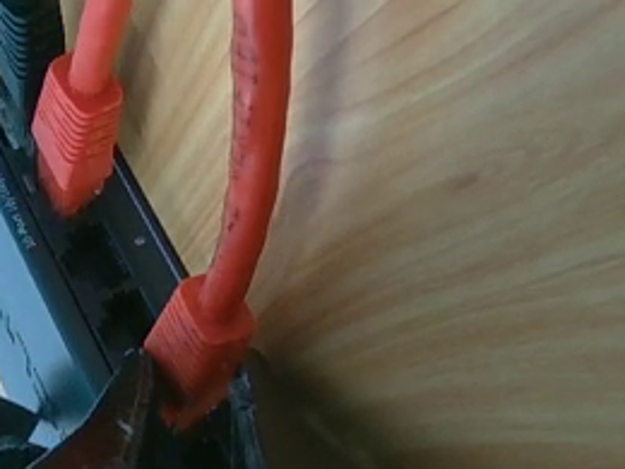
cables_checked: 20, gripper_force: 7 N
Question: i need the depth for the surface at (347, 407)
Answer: 12.9 cm

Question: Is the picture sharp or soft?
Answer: The picture is rather soft, and fine details such as the small printed lettering are blurry.

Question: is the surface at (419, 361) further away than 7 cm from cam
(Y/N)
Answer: Y

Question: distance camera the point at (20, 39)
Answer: 13.8 cm

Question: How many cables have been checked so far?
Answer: 20 cables

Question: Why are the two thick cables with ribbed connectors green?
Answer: They're red, not green.

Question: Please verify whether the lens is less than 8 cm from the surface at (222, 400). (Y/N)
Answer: N

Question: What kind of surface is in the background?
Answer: The background is a light brown surface with a wood-grain pattern.

